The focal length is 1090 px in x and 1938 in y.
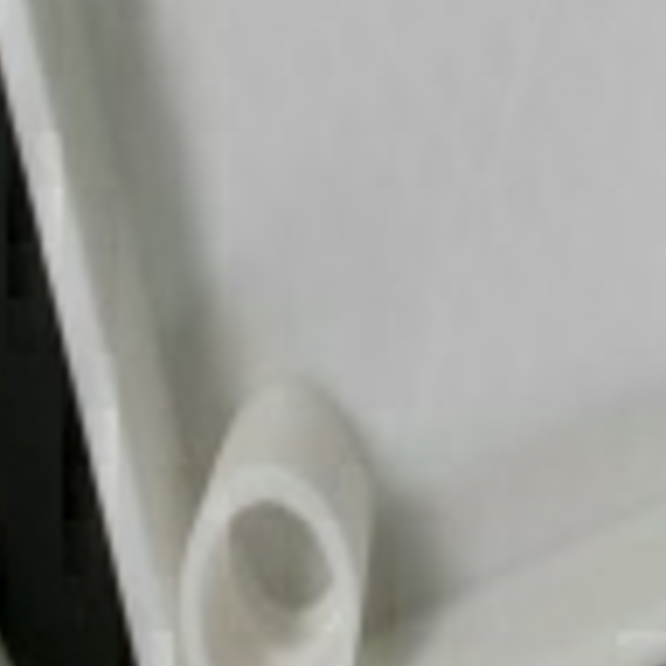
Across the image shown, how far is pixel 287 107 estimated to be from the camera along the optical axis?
0.215 metres

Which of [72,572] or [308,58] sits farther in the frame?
[72,572]

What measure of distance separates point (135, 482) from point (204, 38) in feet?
0.163

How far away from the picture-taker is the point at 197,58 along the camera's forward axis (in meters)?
0.216

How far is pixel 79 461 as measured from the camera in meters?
0.235

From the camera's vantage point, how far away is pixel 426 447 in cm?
22.4

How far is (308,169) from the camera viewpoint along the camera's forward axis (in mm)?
217

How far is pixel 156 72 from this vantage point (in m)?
0.217

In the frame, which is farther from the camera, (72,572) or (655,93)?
(72,572)

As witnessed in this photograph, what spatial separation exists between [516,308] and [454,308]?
1.3 cm

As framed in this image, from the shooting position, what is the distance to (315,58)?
213 mm

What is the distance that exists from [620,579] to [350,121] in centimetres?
7.3

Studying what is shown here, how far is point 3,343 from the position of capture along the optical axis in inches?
9.16

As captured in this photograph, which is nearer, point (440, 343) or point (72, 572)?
point (440, 343)

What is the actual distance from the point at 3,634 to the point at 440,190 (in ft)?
0.356

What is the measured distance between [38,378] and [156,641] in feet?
0.153

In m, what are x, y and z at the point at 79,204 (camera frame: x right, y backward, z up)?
(-0.044, -0.198, 0.013)

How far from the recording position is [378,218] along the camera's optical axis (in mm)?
217

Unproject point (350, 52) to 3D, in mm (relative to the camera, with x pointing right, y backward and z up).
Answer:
(3, -212, 31)

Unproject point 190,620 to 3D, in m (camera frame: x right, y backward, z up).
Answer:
(-0.026, -0.205, -0.030)

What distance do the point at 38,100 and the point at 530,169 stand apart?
3.54 inches
